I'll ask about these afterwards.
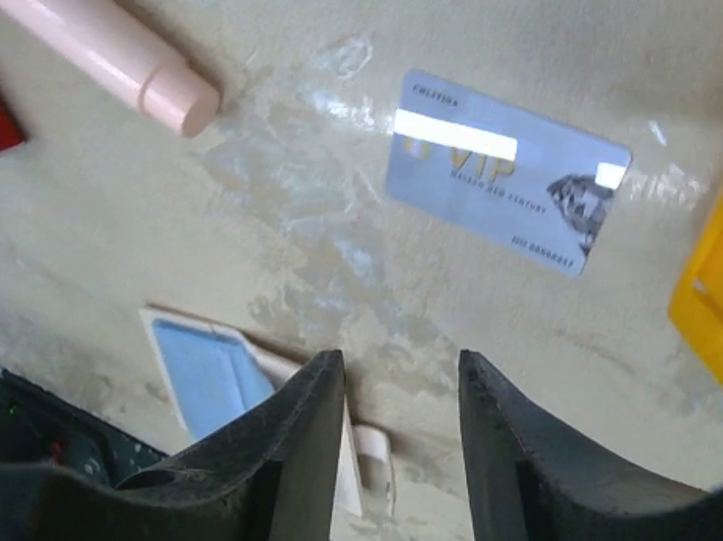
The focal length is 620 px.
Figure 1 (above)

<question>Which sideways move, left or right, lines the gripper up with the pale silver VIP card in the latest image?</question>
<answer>right</answer>
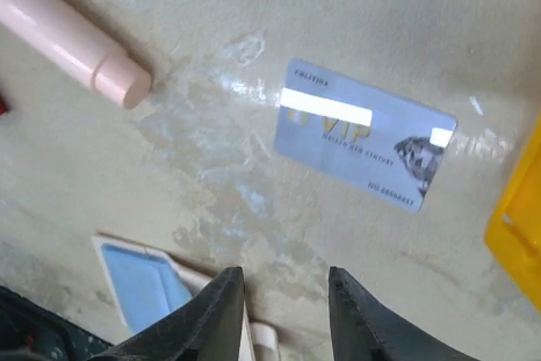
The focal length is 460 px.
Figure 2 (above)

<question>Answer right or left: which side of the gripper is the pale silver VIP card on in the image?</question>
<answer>right</answer>
